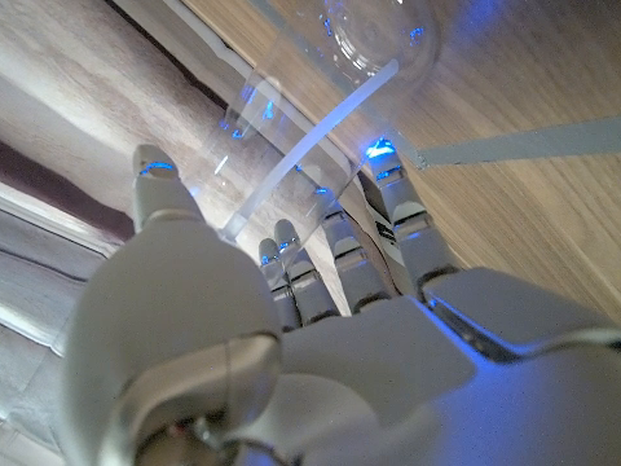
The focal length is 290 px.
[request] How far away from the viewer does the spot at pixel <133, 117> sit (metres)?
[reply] 0.261m
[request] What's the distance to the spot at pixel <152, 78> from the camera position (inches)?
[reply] 10.0in
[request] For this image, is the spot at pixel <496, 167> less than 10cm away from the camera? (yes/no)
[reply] no
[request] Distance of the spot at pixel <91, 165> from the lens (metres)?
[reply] 0.274m
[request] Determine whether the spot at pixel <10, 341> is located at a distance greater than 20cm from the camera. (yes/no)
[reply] yes
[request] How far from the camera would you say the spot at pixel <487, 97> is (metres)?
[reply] 0.155m
